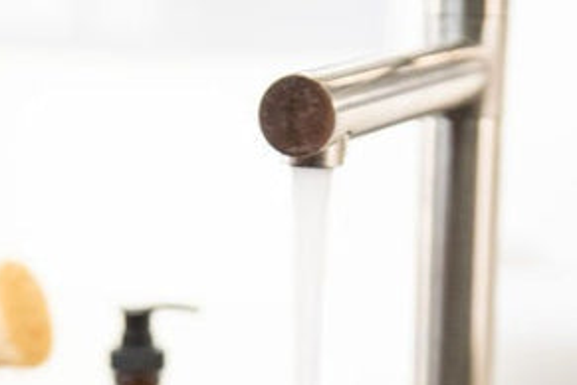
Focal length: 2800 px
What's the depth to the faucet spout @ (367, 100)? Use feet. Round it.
4
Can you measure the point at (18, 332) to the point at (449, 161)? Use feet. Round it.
1
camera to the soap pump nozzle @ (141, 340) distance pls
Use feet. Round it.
4
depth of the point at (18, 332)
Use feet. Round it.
5
